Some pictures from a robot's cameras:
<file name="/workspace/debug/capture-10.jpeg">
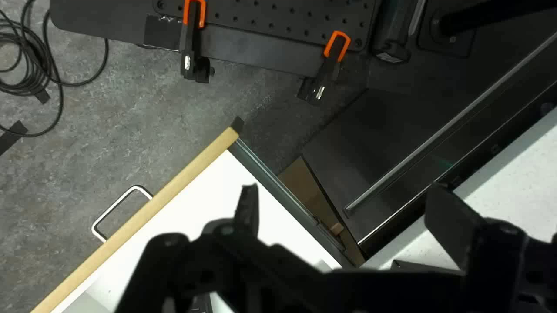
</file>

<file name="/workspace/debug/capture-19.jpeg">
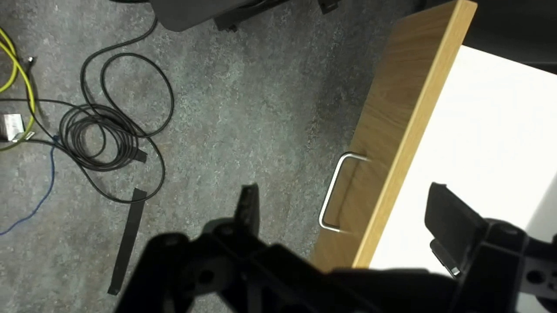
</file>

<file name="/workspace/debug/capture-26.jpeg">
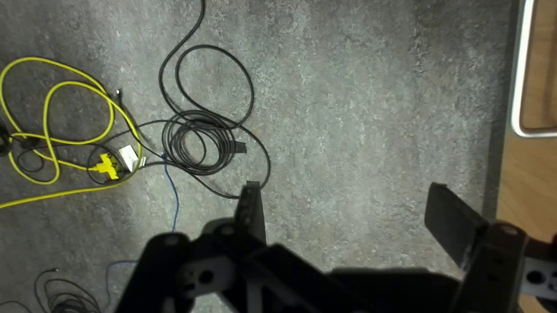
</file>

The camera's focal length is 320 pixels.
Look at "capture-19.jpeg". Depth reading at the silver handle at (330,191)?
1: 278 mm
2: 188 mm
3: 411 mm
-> 3: 411 mm
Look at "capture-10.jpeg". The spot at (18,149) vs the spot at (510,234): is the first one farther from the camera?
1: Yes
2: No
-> 1: Yes
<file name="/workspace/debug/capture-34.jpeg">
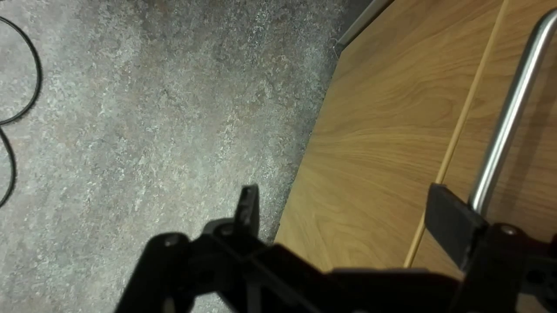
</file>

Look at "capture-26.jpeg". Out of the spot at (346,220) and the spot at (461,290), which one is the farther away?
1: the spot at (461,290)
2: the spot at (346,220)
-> 2: the spot at (346,220)
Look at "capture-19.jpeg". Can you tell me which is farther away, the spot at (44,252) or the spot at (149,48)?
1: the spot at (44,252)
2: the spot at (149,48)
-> 1: the spot at (44,252)
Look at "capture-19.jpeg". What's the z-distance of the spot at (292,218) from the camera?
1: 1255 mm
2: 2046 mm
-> 1: 1255 mm
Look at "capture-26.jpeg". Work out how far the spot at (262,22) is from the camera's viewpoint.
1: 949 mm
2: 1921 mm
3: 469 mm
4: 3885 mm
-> 1: 949 mm
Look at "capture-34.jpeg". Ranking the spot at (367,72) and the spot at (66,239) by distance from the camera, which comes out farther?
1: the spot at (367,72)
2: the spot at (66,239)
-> 2: the spot at (66,239)
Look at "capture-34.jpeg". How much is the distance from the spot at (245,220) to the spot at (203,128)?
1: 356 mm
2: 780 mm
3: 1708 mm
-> 2: 780 mm
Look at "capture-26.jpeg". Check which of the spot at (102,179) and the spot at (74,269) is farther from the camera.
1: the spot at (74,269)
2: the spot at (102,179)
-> 1: the spot at (74,269)
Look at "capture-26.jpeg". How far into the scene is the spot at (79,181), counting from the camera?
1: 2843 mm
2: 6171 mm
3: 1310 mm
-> 3: 1310 mm
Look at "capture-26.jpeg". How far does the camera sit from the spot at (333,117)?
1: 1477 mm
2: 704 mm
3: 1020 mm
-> 3: 1020 mm
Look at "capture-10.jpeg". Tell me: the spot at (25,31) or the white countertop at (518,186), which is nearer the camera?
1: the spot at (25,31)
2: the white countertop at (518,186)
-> 2: the white countertop at (518,186)
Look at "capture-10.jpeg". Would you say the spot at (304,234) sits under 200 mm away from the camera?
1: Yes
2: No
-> 2: No
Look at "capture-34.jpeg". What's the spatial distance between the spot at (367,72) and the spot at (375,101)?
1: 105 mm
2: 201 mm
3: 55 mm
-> 1: 105 mm
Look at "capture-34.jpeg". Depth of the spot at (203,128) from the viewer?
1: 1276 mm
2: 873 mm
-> 2: 873 mm
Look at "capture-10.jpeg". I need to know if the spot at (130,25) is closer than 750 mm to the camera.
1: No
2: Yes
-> 2: Yes
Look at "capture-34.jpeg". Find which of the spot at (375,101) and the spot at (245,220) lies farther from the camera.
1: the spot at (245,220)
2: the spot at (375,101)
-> 2: the spot at (375,101)
